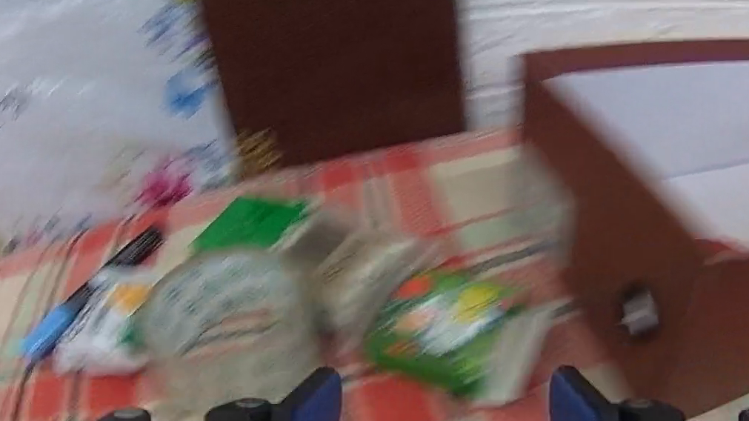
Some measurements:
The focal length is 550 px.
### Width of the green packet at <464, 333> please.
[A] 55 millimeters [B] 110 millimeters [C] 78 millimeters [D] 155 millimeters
C

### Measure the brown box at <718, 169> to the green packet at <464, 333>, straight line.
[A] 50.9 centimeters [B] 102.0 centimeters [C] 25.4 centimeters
C

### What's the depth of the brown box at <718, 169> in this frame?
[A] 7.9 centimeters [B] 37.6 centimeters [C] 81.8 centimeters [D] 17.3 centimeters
B

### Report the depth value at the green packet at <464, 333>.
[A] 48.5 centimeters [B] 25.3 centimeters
B

